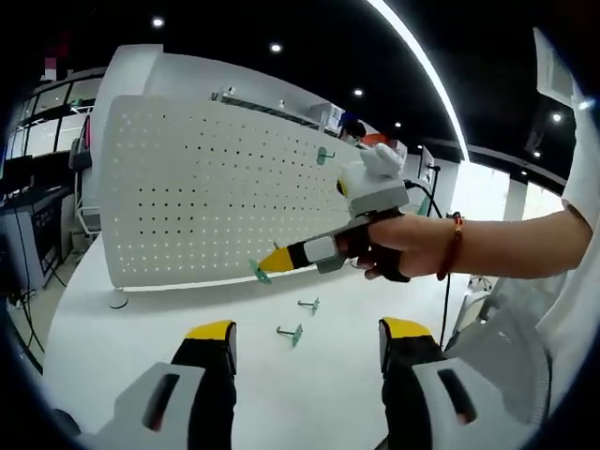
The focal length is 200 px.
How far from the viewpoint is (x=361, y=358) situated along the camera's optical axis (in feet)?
0.89

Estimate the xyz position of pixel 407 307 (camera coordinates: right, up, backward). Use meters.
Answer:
(0.269, -0.202, -0.440)

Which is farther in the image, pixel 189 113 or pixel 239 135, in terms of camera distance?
pixel 239 135

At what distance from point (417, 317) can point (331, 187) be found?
407mm

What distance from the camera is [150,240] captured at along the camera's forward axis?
286 millimetres

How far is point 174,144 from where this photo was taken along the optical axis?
0.866 feet

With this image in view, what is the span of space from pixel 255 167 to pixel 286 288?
281 mm

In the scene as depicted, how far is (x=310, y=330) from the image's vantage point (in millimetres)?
328

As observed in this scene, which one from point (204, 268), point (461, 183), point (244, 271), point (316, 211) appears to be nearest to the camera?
point (204, 268)

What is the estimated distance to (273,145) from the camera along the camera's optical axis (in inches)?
14.95

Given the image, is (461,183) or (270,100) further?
(461,183)

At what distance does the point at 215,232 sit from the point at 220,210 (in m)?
0.04

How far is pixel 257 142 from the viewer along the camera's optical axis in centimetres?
35.6

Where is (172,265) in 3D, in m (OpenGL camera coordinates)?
(-0.263, -0.072, -0.326)

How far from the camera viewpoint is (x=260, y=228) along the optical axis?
42.7 centimetres

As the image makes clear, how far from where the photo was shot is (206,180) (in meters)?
0.32

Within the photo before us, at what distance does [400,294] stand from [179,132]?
25.61 inches
